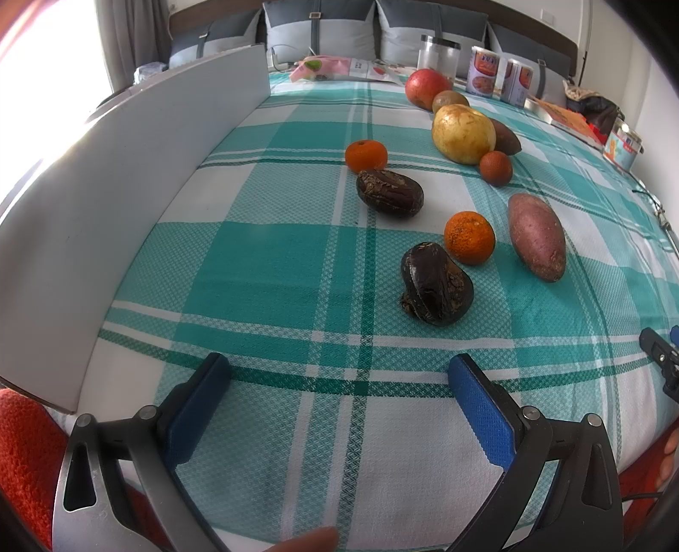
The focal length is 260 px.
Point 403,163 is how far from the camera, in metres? About 0.210 metres.
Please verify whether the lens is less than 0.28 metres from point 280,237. Yes.
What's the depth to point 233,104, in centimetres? About 25.5 centimetres.
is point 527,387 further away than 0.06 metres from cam Yes.
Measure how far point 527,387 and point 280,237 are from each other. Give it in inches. About 6.4 inches.
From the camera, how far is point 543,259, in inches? About 4.6 inches.
